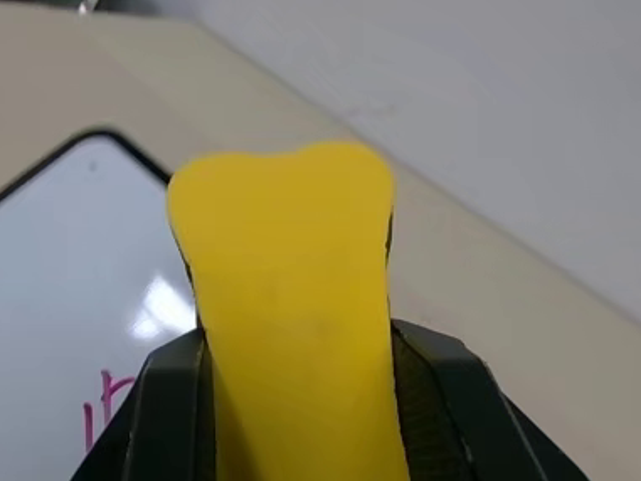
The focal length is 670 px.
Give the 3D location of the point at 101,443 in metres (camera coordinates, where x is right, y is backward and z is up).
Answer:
(-0.024, -0.069, -0.022)

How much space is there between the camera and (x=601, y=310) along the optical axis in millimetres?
540

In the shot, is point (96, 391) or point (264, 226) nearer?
point (264, 226)

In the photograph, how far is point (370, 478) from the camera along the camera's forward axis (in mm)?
88

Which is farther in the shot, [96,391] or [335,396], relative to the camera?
[96,391]

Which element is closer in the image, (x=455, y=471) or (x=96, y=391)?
(x=455, y=471)

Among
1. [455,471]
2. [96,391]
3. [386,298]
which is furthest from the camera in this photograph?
[96,391]

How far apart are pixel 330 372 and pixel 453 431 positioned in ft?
0.080

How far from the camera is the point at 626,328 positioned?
52.8 cm

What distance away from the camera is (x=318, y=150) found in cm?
10.5

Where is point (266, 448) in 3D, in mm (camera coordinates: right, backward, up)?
(-7, -89, -28)

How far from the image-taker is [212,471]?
0.255 ft

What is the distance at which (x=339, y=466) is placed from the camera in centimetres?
8.8

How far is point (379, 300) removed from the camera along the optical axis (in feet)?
0.318

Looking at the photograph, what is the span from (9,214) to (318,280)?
15.5 centimetres

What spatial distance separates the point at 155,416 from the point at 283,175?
0.150 feet

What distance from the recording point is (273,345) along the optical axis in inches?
3.67

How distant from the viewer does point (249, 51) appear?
0.747 metres

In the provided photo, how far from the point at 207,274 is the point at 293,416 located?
24 mm

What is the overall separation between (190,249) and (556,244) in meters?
0.517

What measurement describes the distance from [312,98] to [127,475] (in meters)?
0.664

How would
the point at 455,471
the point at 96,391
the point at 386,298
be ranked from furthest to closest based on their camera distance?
the point at 96,391 → the point at 386,298 → the point at 455,471

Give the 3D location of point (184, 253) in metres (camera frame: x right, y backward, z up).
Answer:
(-0.021, -0.099, -0.002)
